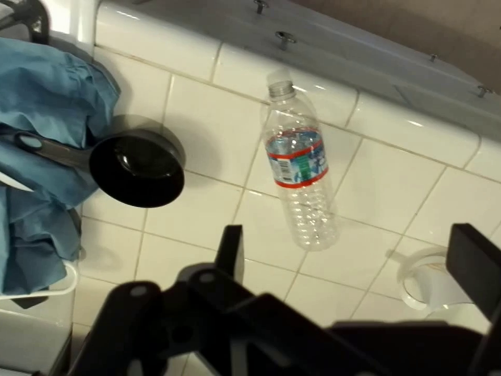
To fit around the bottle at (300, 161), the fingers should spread 2.4 in.
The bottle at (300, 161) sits 15.5 in from the camera.
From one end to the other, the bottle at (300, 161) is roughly 8.9 in.
